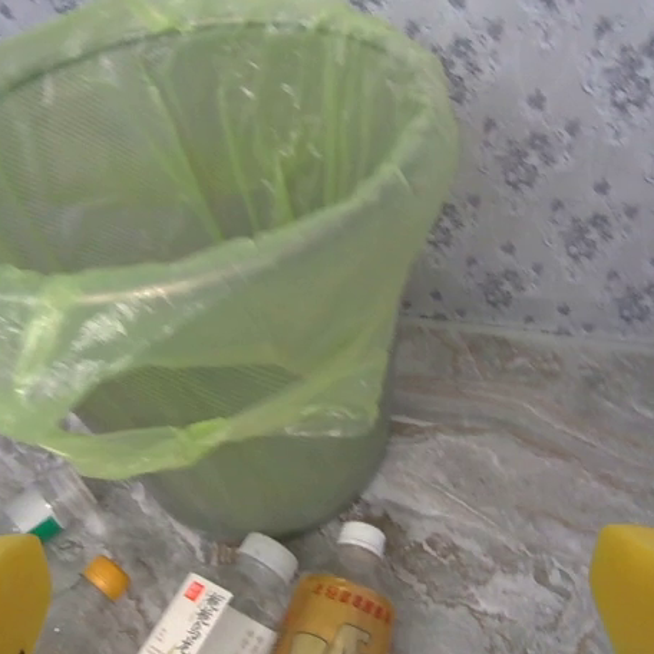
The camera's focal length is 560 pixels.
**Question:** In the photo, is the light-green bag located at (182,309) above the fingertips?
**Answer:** yes

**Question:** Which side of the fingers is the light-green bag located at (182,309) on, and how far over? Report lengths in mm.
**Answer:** left by 42 mm

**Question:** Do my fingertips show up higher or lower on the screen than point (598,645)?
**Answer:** higher

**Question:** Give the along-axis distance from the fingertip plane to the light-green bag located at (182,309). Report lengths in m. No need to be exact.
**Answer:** 0.10 m

